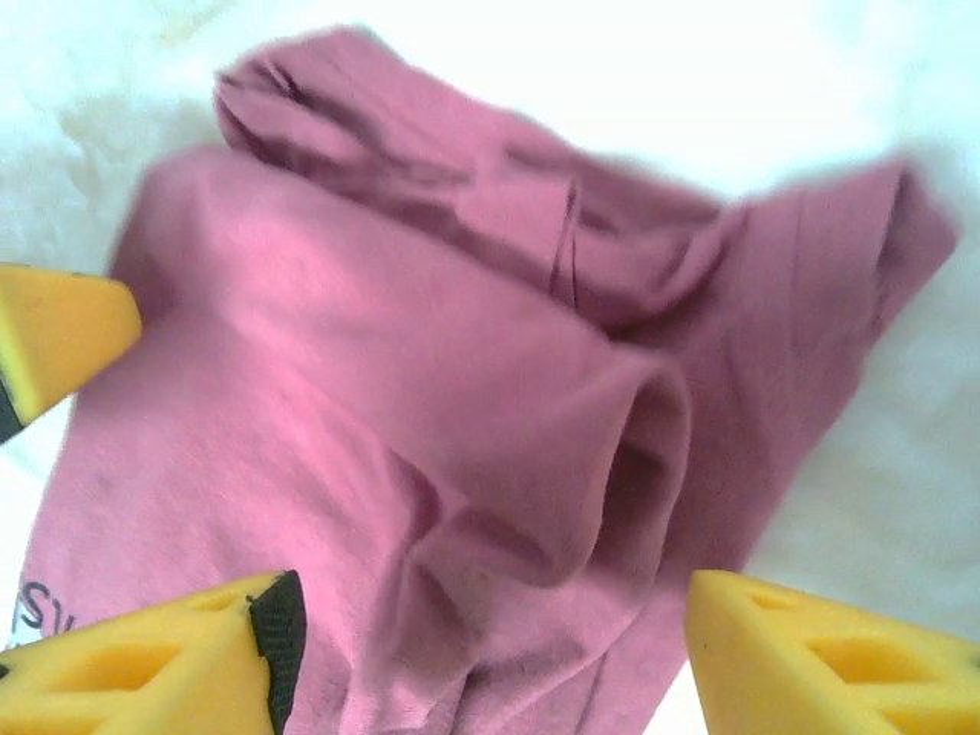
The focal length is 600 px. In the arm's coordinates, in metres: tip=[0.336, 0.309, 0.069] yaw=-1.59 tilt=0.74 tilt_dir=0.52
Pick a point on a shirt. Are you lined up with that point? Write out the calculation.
Shirt: pixel (383, 368)
Going straight down, the gripper lands at: (525, 588)
Gap right in the picture ~ -0.033 m
Gap up in the picture ~ 0.041 m
Picture right, in the arm's axes = (cos(yaw), sin(yaw)) = (cos(-1.59), sin(-1.59)) = (-0.019, -1.000)
Picture up, in the arm's axes = (-sin(yaw), cos(yaw)) = (1.000, -0.019)
Move = gap right * picture right + gap up * picture up = -0.033 * (-0.019, -1.000) + 0.041 * (1.000, -0.019) = (0.042, 0.032) m
Goal = tip + move = (0.336, 0.309) + (0.042, 0.032) = (0.378, 0.341) m
Distance to move = sqrt(0.042**2 + 0.032**2) = 0.053 m
Lined up (within 0.02 m)? 0.053 >= 0.02, so no
